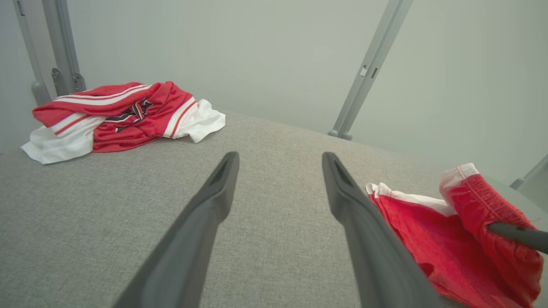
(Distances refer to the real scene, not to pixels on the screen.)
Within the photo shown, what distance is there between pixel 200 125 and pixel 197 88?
435 mm

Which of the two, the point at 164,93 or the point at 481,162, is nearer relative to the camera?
the point at 164,93

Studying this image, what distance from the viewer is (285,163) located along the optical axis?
330mm

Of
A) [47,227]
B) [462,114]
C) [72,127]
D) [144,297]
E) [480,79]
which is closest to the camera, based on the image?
[144,297]

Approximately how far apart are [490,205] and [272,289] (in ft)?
0.84

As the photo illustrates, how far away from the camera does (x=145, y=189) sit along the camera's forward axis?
0.23m

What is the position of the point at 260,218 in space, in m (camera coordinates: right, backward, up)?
(-0.015, -0.237, -0.082)

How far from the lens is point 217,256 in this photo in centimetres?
19.5

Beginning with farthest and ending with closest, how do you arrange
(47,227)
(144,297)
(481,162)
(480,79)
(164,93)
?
(481,162), (480,79), (164,93), (47,227), (144,297)

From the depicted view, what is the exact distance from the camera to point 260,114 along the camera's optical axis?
2.513 feet

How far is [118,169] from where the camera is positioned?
0.813 feet

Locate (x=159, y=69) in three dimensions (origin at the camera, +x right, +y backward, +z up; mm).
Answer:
(-376, -679, 257)

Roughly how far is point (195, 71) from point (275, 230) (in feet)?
2.06

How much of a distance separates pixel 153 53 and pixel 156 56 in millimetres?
14

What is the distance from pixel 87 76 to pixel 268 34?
0.63 meters

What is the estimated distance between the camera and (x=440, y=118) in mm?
761

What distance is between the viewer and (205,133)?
326mm

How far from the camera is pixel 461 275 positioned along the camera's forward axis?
0.734 feet

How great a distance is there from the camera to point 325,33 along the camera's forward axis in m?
0.62

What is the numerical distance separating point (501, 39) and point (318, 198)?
0.84 m

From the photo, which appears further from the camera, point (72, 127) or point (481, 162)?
point (481, 162)

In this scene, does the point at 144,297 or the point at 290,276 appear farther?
the point at 290,276

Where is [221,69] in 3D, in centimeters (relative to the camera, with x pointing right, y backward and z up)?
(-17.0, -68.0, 25.6)
